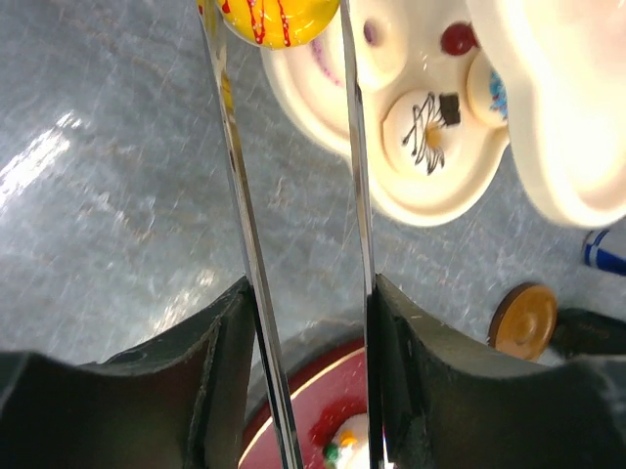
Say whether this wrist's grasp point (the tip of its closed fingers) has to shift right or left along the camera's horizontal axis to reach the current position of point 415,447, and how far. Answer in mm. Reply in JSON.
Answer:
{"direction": "right", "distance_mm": 23}

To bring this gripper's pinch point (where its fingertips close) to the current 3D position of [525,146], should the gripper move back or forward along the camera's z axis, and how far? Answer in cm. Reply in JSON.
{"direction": "forward", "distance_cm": 2.4}

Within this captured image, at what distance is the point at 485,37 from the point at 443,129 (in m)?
0.133

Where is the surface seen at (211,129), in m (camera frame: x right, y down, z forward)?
(-0.068, -0.067, 0.242)

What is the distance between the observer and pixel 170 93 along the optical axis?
22.7 cm

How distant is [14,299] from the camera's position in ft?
0.696

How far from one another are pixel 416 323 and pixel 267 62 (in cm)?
20.8

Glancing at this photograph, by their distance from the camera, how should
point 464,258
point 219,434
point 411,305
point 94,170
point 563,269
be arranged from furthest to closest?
point 563,269 > point 464,258 > point 94,170 > point 411,305 > point 219,434

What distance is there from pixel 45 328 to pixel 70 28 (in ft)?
0.550

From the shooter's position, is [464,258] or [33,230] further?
[464,258]

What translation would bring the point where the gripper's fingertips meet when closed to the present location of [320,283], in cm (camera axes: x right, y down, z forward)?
(0.3, 1.9, 15.7)

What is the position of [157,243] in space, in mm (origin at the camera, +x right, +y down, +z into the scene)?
(-102, 5, 242)

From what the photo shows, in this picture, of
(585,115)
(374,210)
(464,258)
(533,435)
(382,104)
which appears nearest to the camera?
(533,435)

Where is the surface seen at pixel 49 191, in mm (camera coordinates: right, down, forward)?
(-149, -24, 209)

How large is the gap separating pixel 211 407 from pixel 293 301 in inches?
8.48

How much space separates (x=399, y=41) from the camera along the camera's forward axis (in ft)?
0.838

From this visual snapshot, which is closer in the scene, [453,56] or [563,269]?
[453,56]

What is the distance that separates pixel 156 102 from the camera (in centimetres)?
22.4

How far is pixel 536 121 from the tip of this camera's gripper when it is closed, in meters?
0.120

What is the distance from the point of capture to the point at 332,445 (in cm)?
33.0

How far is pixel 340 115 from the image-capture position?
26.8 centimetres

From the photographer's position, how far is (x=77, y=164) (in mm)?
213

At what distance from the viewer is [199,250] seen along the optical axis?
0.836 ft

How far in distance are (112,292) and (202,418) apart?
190mm

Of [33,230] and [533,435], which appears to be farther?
[33,230]

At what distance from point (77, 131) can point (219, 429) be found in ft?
0.634

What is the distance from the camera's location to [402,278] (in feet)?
1.135
